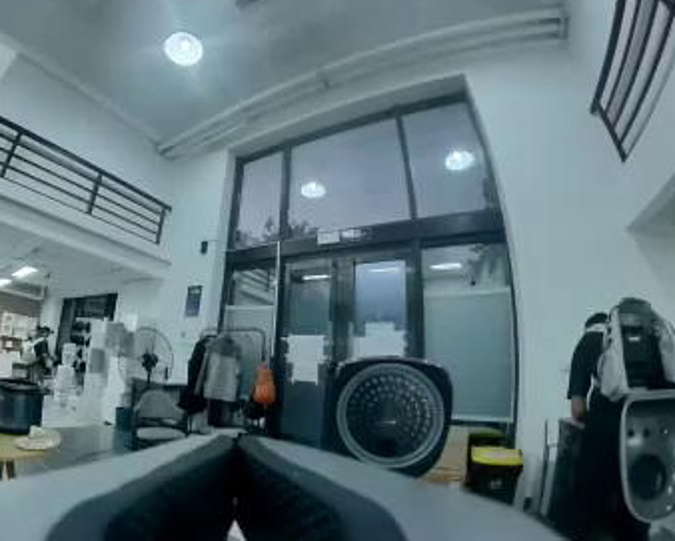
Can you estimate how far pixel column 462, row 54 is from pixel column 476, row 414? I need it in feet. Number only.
13.1

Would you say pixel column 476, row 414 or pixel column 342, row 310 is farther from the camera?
pixel column 342, row 310

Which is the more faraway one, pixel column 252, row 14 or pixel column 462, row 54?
pixel column 462, row 54

